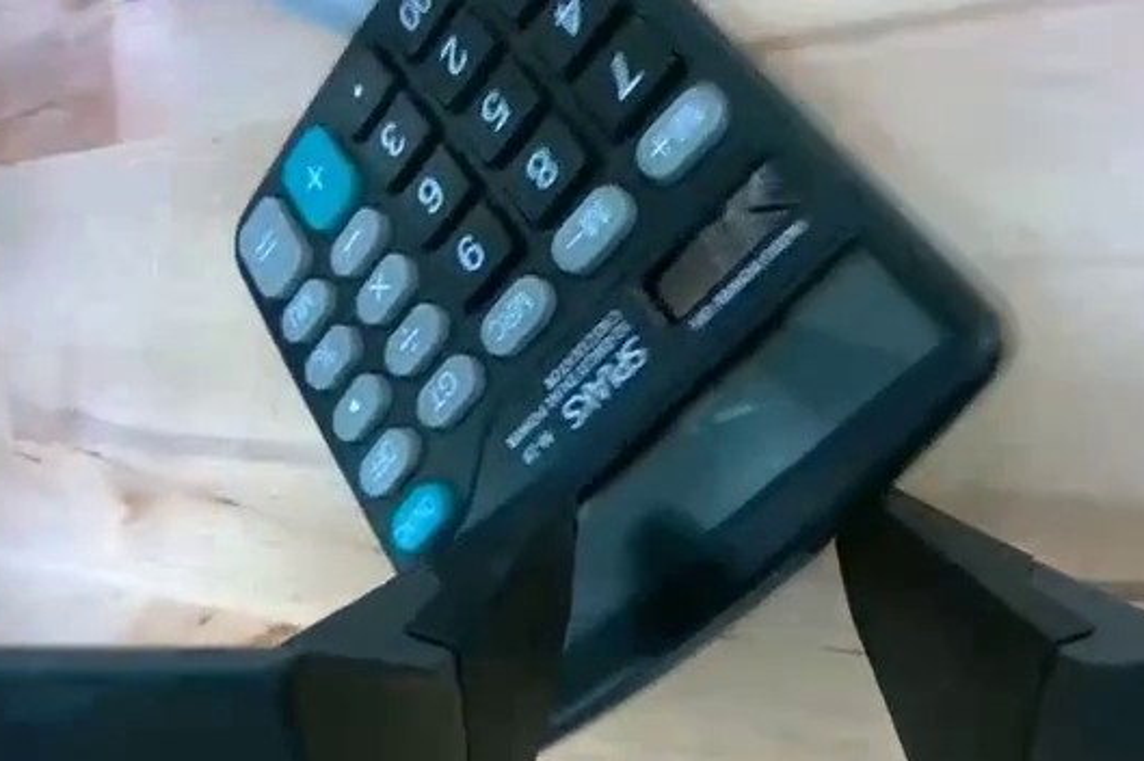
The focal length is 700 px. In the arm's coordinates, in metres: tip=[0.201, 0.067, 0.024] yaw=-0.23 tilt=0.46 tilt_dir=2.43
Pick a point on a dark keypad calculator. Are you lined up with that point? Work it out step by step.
Dark keypad calculator: pixel (559, 212)
Spot straight below the gripper: (726, 508)
Offset right in the picture ≈ -0.033 m
Offset up in the picture ≈ 0.047 m
Picture right, in the arm's axes = (cos(yaw), sin(yaw)) = (cos(-0.23), sin(-0.23)) = (0.974, -0.228)
Picture up, in the arm's axes = (-sin(yaw), cos(yaw)) = (0.228, 0.974)
Move = offset right · picture right + offset up · picture up = -0.033 · (0.974, -0.228) + 0.047 · (0.228, 0.974) = (-0.021, 0.053) m
New position = tip + move = (0.201, 0.067) + (-0.021, 0.053) = (0.180, 0.120) m
Distance to move = √((-0.021)² + 0.053²) = 0.057 m
Lined up (within 0.02 m)? 0.057 ≥ 0.02, so no
